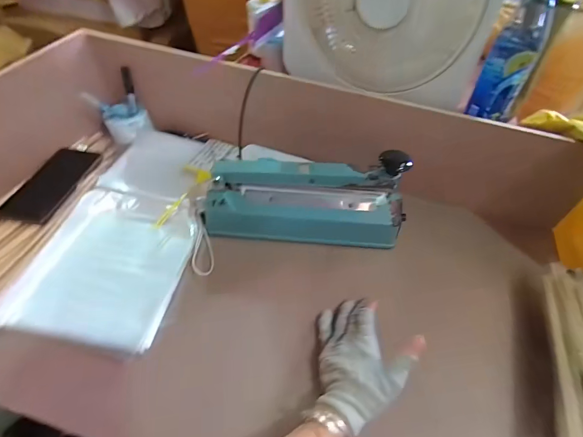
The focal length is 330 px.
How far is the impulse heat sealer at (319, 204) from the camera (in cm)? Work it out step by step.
Endpoints: (204, 199), (406, 215)
Actual size ~ 30.6 cm
Size in pixels = sqrt((406 - 204)**2 + (215 - 199)**2) = 203 px
Distance from the camera = focal length * actual size / size in pixels = 330 * 30.6 / 203 = 49.7 cm
